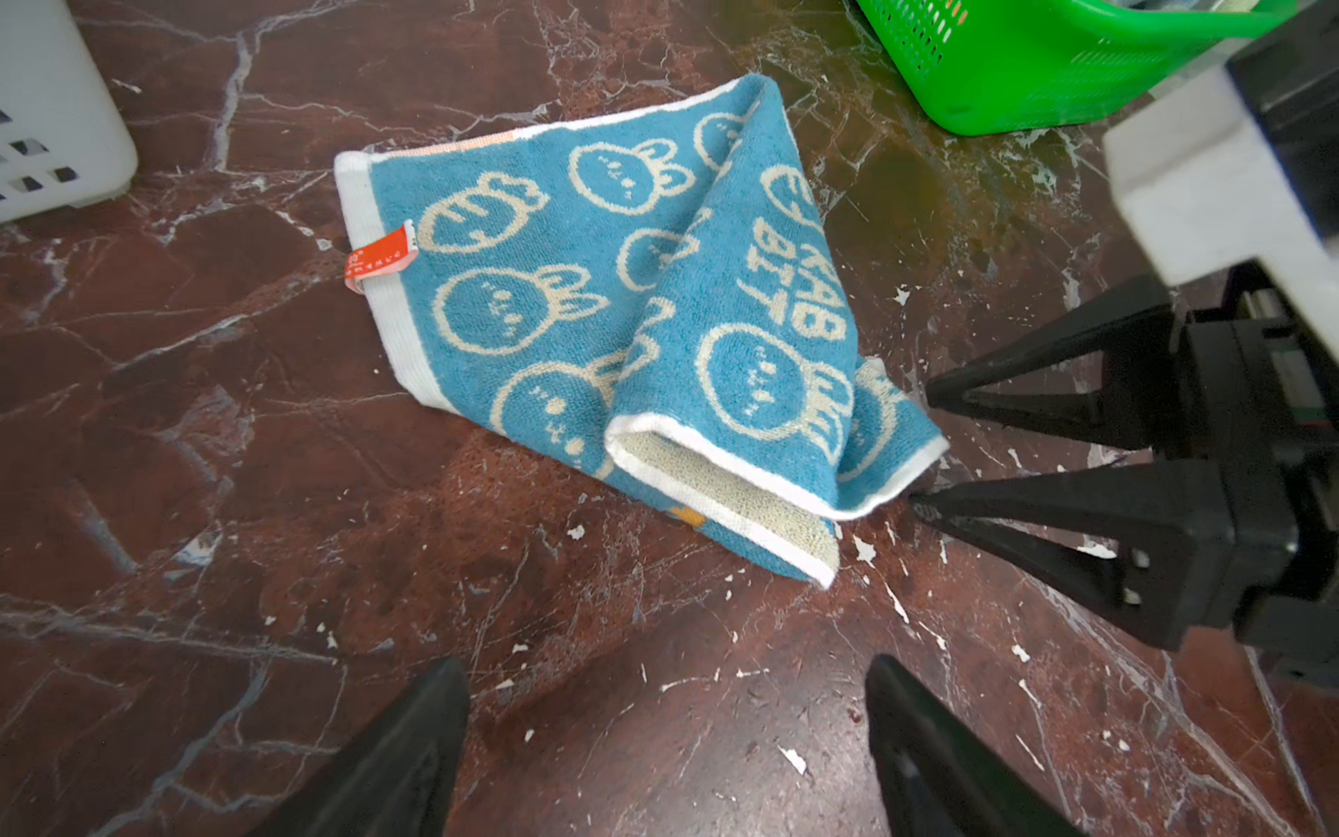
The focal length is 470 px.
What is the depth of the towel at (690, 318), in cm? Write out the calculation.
Real size ≈ 17.2 cm
Opposite edges: (475, 421), (829, 253)
Apparent size = √((829 - 475)² + (421 - 253)²) = 392 px
Depth = focal length · real size / apparent size = 470 · 17.2 / 392 = 20.6 cm
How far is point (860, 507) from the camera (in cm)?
16.9
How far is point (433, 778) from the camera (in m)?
0.083
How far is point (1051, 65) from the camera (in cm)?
27.3
